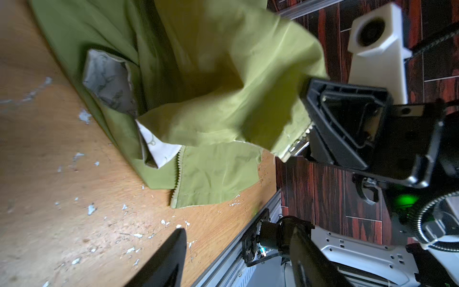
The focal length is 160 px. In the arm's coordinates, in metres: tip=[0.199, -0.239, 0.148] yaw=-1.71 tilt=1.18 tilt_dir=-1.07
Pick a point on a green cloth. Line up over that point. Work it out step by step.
Green cloth: at (222, 61)
Where the gripper would land: (107, 210)
Error right in the picture ~ 0.002 m
Error up in the picture ~ 0.109 m
Picture right, in the arm's axes = (cos(yaw), sin(yaw)) = (cos(-1.71), sin(-1.71)) = (-0.139, -0.990)
Picture up, in the arm's axes = (-sin(yaw), cos(yaw)) = (0.990, -0.139)
Move = error right * picture right + error up * picture up = 0.002 * (-0.139, -0.990) + 0.109 * (0.990, -0.139) = (0.108, -0.017) m
New position = tip + move = (0.199, -0.239) + (0.108, -0.017) = (0.307, -0.256) m
Distance to move = sqrt(0.108**2 + (-0.017)**2) = 0.109 m
Lined up already (within 0.02 m)? 0.109 >= 0.02, so no
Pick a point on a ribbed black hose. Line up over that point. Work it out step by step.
Ribbed black hose: at (421, 207)
Where the gripper would land: (107, 210)
Error right in the picture ~ 0.176 m
Error up in the picture ~ -0.004 m
Picture right, in the arm's axes = (cos(yaw), sin(yaw)) = (cos(-1.71), sin(-1.71)) = (-0.139, -0.990)
Picture up, in the arm's axes = (-sin(yaw), cos(yaw)) = (0.990, -0.139)
Move = error right * picture right + error up * picture up = 0.176 * (-0.139, -0.990) + (-0.004) * (0.990, -0.139) = (-0.028, -0.174) m
New position = tip + move = (0.199, -0.239) + (-0.028, -0.174) = (0.171, -0.413) m
Distance to move = sqrt((-0.028)**2 + (-0.174)**2) = 0.176 m
Lined up already (within 0.02 m)? 0.176 >= 0.02, so no
